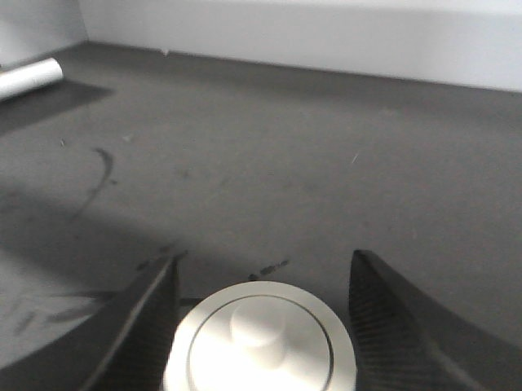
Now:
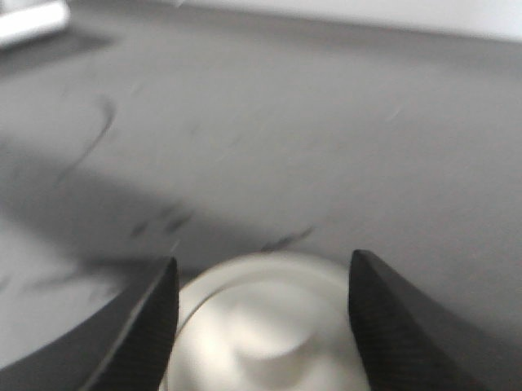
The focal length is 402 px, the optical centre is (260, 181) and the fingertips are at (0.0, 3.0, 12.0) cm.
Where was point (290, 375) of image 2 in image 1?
[276, 359]
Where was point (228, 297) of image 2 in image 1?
[224, 314]
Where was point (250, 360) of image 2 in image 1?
[246, 348]
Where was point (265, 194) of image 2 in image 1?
[249, 230]
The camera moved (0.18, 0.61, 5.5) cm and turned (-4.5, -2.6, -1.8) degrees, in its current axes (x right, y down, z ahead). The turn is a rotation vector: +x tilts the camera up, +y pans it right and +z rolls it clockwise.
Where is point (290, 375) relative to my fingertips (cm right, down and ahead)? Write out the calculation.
Match in image 1: (276, 359)
Lens distortion: small
Corrected for the turn = (276, 359) rotated by (4.5, 2.6, 1.8) degrees = (289, 323)
Shift in y = 323 - 375 = -52 px
Pixels from centre = 323 - 181 = 142 px
Depth = (focal length * move down - pixels from centre * move ahead) / shift = (402 * 0.61 - 142 * 5.5) / (-52) = (245.22 - 781) / (-52) = -535.78 / (-52) = 10.3 cm
Right of the camera = (x - centre x) * depth / focal length = (290 - 260) * 10.3 / 402 = 0.8 cm
Down from the camera = (y - centre y) * depth / focal length = (375 - 181) * 10.3 / 402 = 5.0 cm
Offset = (right, down, depth) - fingertips = (0.8, 5.0, 10.3) - (0.0, 3.0, 12.0) = (0.8, 2.0, -1.7) cm
Between the fingers? maybe
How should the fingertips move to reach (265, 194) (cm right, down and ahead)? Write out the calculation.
Match in image 1: (249, 230)
Lens distortion: small
Corrected for the turn = (249, 230) rotated by (4.5, 2.6, 1.8) degrees = (266, 198)
Shift in y = 198 - 194 = 4 px, too small to triangulate
Depth by eye ~ 31.3 cm
Right of the camera = (x - centre x) * depth / focal length = (265 - 260) * 31.3 / 402 = 0.4 cm
Down from the camera = (y - centre y) * depth / focal length = (194 - 181) * 31.3 / 402 = 1.0 cm
Offset = (right, down, depth) - fingertips = (0.4, 1.0, 31.3) - (0.0, 3.0, 12.0) = (0.4, -2.0, 19.3) cm
Between the fingers? no
